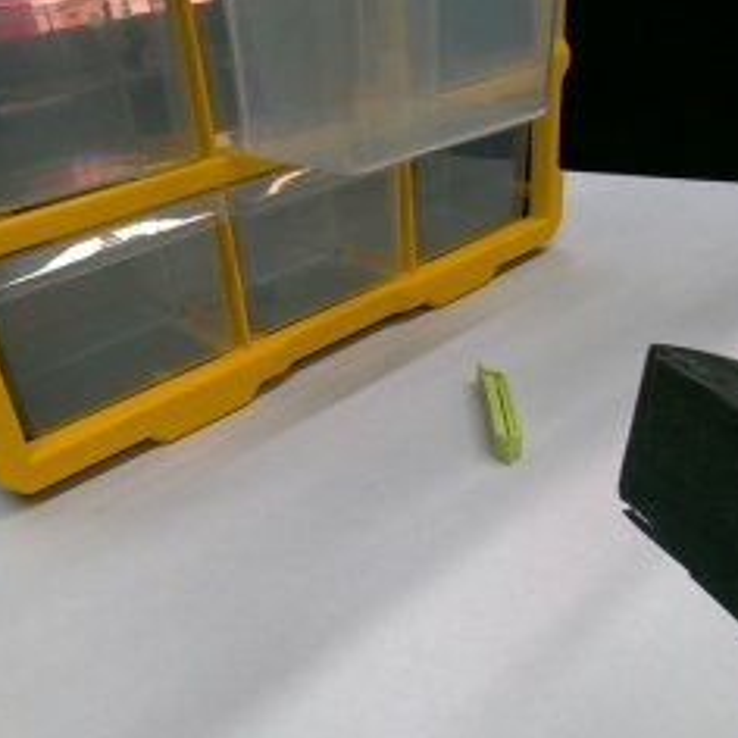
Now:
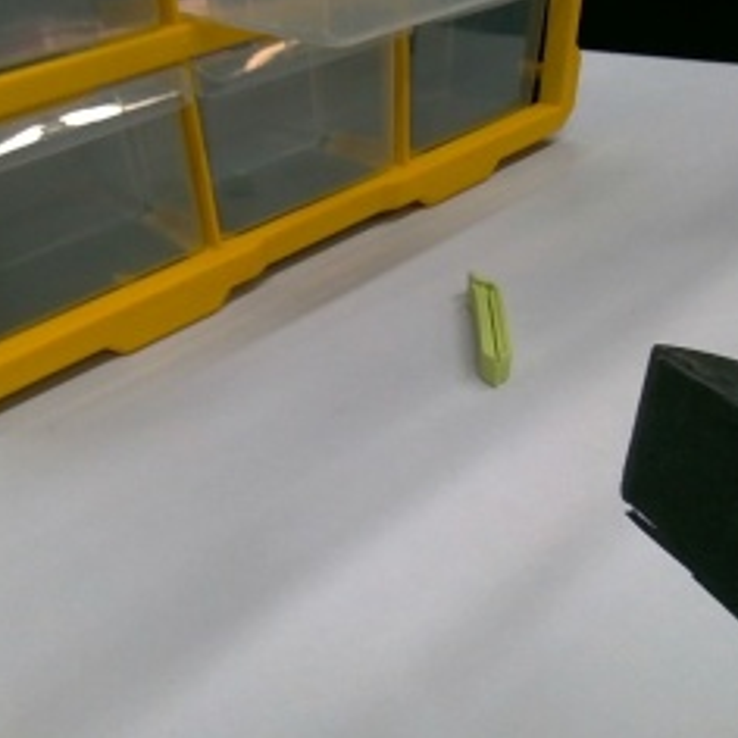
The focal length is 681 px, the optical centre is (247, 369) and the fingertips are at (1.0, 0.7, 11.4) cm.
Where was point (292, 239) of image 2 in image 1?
[314, 338]
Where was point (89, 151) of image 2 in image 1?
[132, 265]
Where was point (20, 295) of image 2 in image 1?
[73, 389]
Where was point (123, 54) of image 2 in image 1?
[170, 182]
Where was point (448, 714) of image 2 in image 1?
out of view
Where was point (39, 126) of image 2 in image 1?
[98, 242]
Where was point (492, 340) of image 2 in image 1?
[503, 421]
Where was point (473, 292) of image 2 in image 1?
[483, 381]
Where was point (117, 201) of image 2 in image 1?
[153, 308]
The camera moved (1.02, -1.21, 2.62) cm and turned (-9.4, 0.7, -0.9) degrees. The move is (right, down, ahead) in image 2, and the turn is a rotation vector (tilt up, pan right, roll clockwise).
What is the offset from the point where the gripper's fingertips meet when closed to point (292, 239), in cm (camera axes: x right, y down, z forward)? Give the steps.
Same point in image 1: (314, 338)
Lens distortion: small
Corrected for the turn = (314, 338) rotated by (9.4, -0.7, 0.9) degrees = (308, 225)
Parallax in x = 308 - 292 = 16 px
Pixels from centre = 308 - 247 = 61 px
Depth = (focal length * move right - pixels from centre * move ahead) / parallax = (681 * 1.02 - 61 * 2.62) / 16 = (694.62 - 159.82) / 16 = 534.8 / 16 = 33.4 cm
Right of the camera = (x - centre x) * depth / focal length = (292 - 247) * 33.4 / 681 = 2.2 cm
Down from the camera = (y - centre y) * depth / focal length = (239 - 369) * 33.4 / 681 = -6.4 cm
Offset = (right, down, depth) - fingertips = (2.2, -6.4, 33.4) - (1.0, 0.7, 11.4) = (1.2, -7.1, 22.0) cm
Between the fingers? no
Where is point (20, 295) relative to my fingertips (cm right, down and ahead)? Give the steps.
Same point in image 1: (73, 389)
Lens distortion: small
Corrected for the turn = (73, 389) rotated by (9.4, -0.7, 0.9) degrees = (63, 274)
Parallax in x = 63 - 20 = 43 px
Pixels from centre = 63 - 247 = -184 px
Depth = (focal length * move right - pixels from centre * move ahead) / parallax = (681 * 1.02 - (-184) * 2.62) / 43 = (694.62 - (-482.08)) / 43 = 1176.7 / 43 = 27.4 cm
Right of the camera = (x - centre x) * depth / focal length = (20 - 247) * 27.4 / 681 = -9.1 cm
Down from the camera = (y - centre y) * depth / focal length = (295 - 369) * 27.4 / 681 = -3.0 cm
Offset = (right, down, depth) - fingertips = (-9.1, -3.0, 27.4) - (1.0, 0.7, 11.4) = (-10.1, -3.7, 16.0) cm
Between the fingers? no
